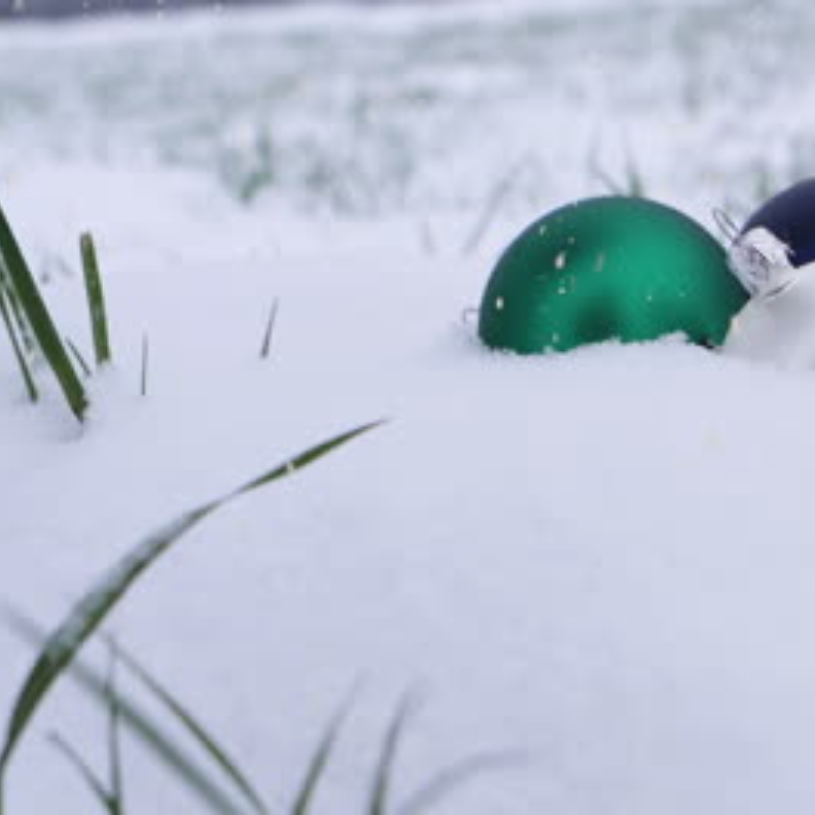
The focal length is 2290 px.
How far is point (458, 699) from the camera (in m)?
0.42
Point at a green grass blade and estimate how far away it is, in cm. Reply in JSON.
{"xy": [304, 458], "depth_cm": 40.3}
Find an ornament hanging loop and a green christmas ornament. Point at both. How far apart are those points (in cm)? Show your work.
Ornament hanging loop: pixel (757, 257), depth ≈ 53.7 cm
Green christmas ornament: pixel (609, 279), depth ≈ 52.3 cm
Difference in the image plane ≈ 3.5 cm
Depth difference = 53.7 − 52.3 = 1.4 cm
Distance = √(difference in the image plane² + depth difference²) = √(3.5² + 1.4²) = 3.8 cm
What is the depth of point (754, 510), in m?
0.44
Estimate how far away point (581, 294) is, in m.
0.52
